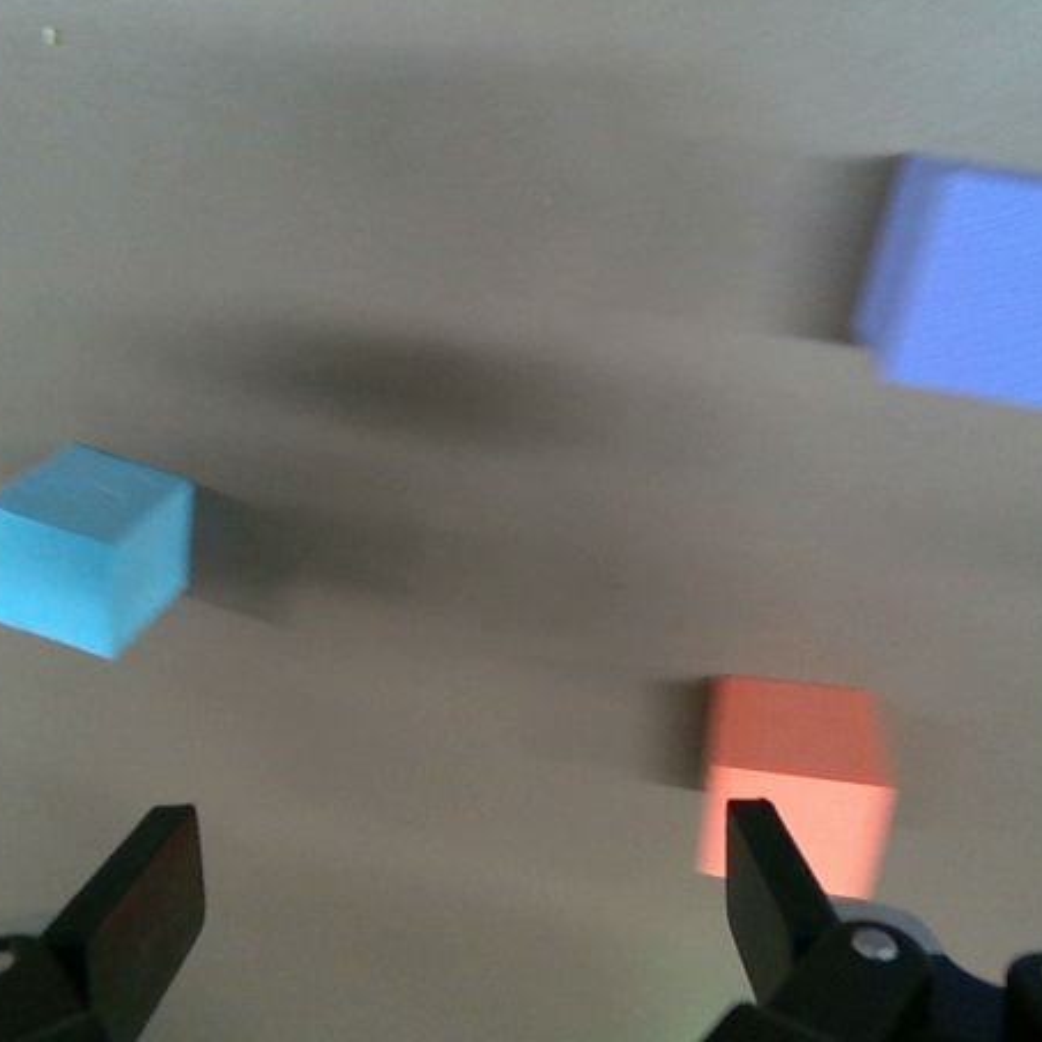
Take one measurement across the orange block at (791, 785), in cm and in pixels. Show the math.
Physical size ≈ 6.9 cm
Edges: (706, 776), (893, 797)
Size in pixels = √((893 − 706)² + (797 − 776)²) = 188 px
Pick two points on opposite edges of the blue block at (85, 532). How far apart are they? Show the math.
Physical size ≈ 8.3 cm
Edges: (52, 638), (110, 456)
Size in pixels = √((110 − 52)² + (638 − 456)²) = 191 px
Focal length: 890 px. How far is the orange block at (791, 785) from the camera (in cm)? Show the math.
Distance = focal length × physical size ÷ size in pixels = 890 × 6.9 ÷ 188 = 32.7 cm
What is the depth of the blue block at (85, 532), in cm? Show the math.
Distance = focal length × physical size ÷ size in pixels = 890 × 8.3 ÷ 191 = 38.7 cm
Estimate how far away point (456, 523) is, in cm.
38.7
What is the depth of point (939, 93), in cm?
28.3
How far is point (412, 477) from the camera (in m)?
0.381
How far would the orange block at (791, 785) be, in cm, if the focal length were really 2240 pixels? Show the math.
Distance = focal length × physical size ÷ size in pixels = 2240 × 6.9 ÷ 188 = 82.2 cm
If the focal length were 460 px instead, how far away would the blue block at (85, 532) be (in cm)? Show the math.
Distance = focal length × physical size ÷ size in pixels = 460 × 8.3 ÷ 191 = 20.0 cm
